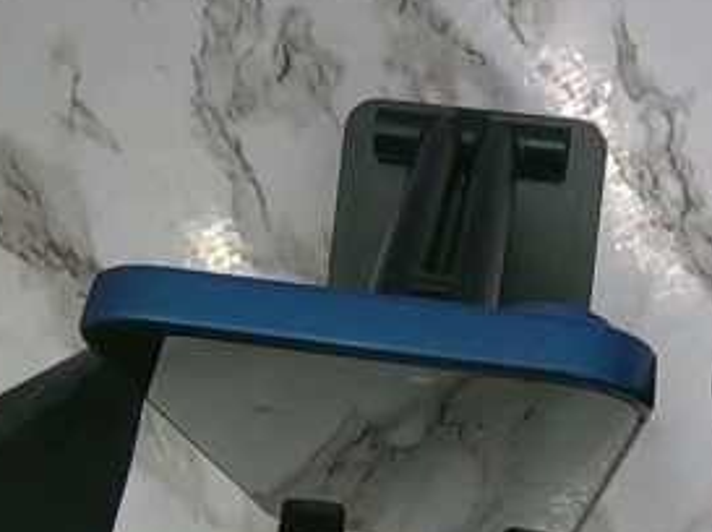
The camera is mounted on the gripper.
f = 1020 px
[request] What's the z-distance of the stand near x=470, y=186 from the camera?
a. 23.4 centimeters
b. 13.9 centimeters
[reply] a. 23.4 centimeters
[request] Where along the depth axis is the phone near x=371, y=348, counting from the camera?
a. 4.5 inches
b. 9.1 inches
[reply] a. 4.5 inches
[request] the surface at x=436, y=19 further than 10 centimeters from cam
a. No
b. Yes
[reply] b. Yes
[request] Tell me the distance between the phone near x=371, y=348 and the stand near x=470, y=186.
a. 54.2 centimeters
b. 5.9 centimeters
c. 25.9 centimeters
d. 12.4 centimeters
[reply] d. 12.4 centimeters
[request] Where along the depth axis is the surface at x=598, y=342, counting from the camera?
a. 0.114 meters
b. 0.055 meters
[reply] a. 0.114 meters
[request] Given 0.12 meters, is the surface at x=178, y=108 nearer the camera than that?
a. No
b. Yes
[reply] a. No
